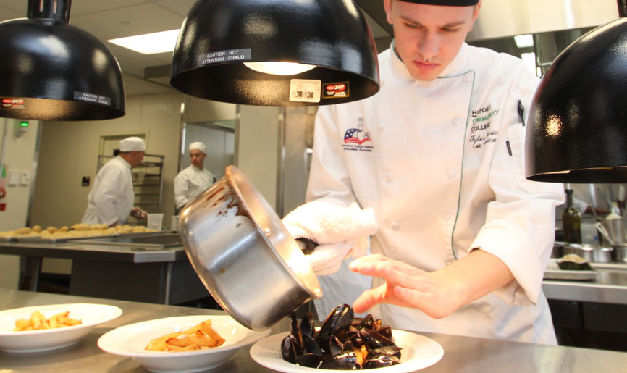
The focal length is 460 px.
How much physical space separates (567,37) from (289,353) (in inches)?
105

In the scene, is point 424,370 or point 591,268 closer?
point 424,370

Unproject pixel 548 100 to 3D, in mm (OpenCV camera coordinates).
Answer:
(247, -90, 461)

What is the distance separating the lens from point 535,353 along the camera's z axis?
89 centimetres

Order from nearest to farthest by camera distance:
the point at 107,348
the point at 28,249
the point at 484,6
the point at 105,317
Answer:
the point at 107,348 → the point at 105,317 → the point at 484,6 → the point at 28,249

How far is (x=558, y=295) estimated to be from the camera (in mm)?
1898

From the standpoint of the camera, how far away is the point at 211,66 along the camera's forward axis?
83 centimetres

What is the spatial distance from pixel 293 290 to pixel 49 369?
1.86 ft

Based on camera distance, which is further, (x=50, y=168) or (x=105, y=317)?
(x=50, y=168)

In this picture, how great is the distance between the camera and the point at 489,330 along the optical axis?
1.28m

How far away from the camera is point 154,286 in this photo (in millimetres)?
2628

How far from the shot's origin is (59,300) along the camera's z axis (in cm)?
147

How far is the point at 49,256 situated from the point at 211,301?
111 centimetres

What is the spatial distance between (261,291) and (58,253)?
8.88ft

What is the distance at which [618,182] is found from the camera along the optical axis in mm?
645

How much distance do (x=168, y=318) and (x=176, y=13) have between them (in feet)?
12.2

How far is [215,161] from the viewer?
21.8 ft

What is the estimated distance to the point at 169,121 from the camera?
277 inches

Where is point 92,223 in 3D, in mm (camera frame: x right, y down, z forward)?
(-2591, 429, 5620)

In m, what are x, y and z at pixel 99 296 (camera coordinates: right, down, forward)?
(-1.26, 0.65, 2.84)

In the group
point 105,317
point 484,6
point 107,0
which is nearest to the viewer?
point 105,317

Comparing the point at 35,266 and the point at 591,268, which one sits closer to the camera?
the point at 591,268

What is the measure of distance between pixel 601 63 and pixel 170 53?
17.9ft
